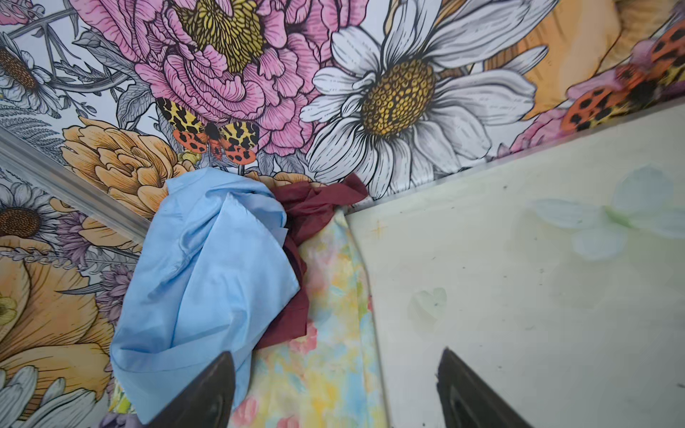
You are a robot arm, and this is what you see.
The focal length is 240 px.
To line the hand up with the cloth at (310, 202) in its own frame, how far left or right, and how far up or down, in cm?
left: 3.8, then down: 5.9
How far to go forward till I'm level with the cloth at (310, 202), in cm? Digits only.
31.3
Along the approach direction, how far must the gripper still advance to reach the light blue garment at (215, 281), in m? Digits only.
0.195
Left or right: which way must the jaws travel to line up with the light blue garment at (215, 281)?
left
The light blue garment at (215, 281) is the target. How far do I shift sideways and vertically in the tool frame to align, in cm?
left: 15.7, then down: 11.7
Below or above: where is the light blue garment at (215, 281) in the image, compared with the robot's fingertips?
above
